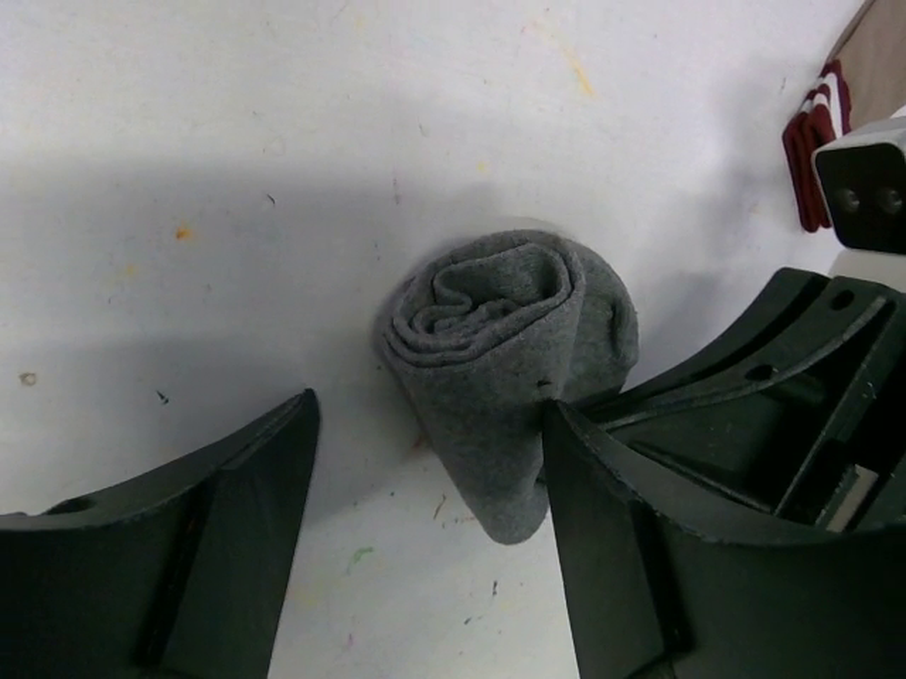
The grey sock near (x=517, y=321) sits 33 mm from the gripper's fingertips.
